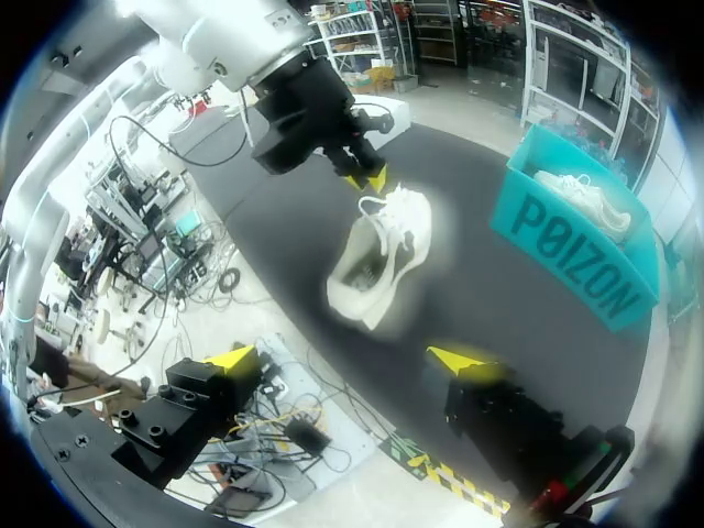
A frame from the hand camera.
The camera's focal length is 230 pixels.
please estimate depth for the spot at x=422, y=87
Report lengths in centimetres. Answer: Approximately 262.7 cm
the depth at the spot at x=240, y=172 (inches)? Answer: Approximately 30.4 in
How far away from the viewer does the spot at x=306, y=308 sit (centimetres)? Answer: Approximately 42.3 cm
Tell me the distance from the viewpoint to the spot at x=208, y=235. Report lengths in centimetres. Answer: Approximately 175.4 cm
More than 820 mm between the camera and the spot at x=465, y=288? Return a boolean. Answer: False
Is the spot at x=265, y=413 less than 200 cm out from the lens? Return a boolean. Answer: True
